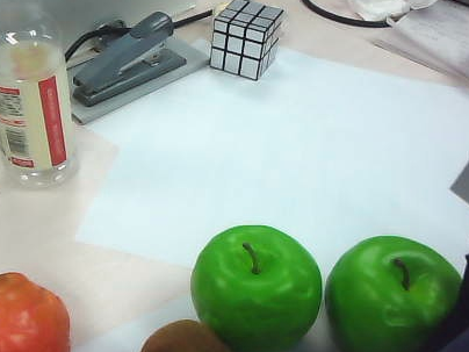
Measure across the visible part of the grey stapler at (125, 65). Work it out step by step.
Actual span: about 5.0 cm
Edge pixels: (114, 41), (135, 86)
Span in the image = sqrt((135 - 114)^2 + (86 - 41)^2) = 50 px
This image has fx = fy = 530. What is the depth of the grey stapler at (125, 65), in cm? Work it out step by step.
Depth = focal length * actual span / span in the image = 530 * 5.0 / 50 = 53.0 cm
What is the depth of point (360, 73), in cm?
59.0
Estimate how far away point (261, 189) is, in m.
0.454
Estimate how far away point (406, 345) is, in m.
0.300
